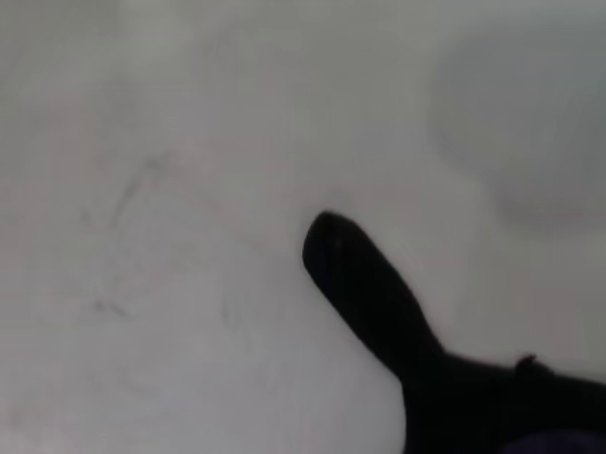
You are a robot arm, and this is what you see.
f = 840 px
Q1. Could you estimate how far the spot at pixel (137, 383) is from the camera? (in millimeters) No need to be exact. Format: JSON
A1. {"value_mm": 207}

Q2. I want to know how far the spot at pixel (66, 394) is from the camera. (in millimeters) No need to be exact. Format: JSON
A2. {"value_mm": 206}

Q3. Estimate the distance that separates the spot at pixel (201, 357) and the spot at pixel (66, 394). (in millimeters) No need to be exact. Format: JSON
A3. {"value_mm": 33}

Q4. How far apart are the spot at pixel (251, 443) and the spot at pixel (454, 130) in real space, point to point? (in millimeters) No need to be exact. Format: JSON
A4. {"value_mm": 95}

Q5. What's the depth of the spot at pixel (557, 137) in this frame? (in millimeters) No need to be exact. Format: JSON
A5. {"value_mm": 220}

